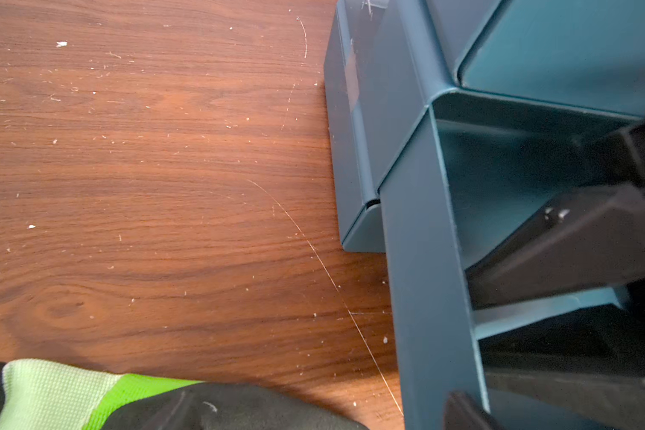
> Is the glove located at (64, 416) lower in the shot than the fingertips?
Yes.
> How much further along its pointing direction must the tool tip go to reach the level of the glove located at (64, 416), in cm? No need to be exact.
4 centimetres.
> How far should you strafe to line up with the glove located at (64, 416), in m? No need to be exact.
Left by 0.14 metres.
